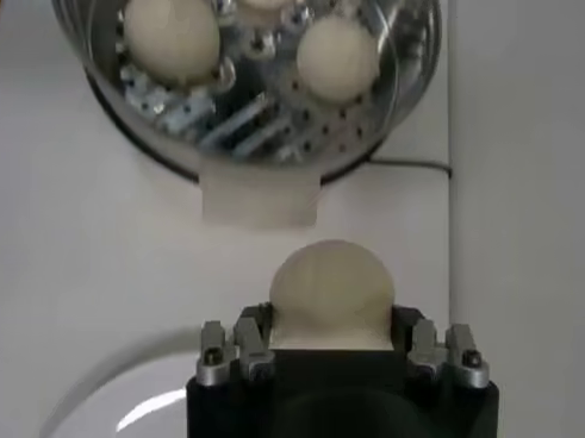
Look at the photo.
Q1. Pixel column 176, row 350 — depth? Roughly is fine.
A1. 0.41 meters

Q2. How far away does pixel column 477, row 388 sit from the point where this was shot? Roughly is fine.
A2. 0.14 meters

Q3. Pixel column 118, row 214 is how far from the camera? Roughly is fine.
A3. 0.43 meters

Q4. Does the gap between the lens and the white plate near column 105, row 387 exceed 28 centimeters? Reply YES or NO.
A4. YES

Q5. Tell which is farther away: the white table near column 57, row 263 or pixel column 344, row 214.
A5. pixel column 344, row 214

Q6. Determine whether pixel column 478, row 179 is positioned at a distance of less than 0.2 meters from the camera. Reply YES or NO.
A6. NO

